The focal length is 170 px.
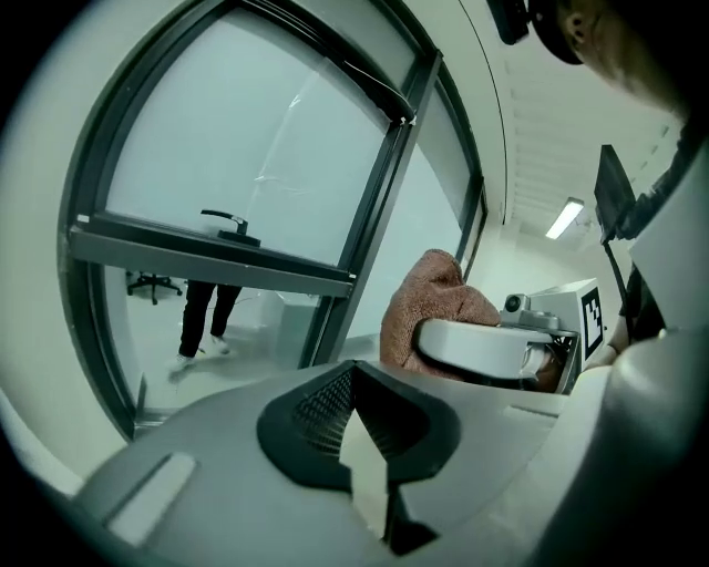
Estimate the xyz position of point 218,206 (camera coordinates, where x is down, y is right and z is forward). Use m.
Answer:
(-0.207, -0.370, 0.358)

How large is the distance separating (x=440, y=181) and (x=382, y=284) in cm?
97.3

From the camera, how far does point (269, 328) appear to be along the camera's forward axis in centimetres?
68.5

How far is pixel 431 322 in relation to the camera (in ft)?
0.326

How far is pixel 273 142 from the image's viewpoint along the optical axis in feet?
1.250

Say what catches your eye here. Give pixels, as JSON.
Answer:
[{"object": "office chair", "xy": [155, 285]}, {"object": "glass", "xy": [255, 156]}]

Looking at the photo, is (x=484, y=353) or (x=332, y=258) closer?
(x=484, y=353)

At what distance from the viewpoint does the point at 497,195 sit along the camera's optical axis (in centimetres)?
196.4

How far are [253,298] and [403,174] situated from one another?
824 mm

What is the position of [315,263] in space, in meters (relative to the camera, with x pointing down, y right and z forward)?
(-0.068, -0.139, 0.572)

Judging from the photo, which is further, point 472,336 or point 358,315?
point 358,315

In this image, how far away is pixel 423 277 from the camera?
0.367 feet

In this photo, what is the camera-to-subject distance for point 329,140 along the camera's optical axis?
1.603 ft

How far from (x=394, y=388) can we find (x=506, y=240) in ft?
12.867

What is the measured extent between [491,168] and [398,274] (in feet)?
6.713

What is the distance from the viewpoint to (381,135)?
0.618 metres

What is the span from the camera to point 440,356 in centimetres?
9.3

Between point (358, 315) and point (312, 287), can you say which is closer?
point (312, 287)
